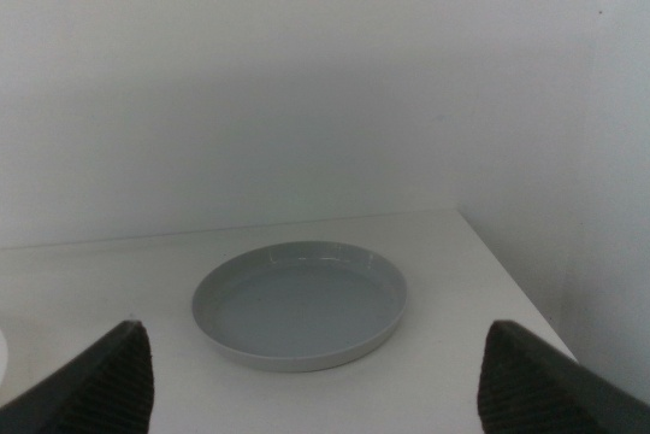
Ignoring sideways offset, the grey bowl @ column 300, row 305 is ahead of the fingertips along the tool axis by 327 mm.
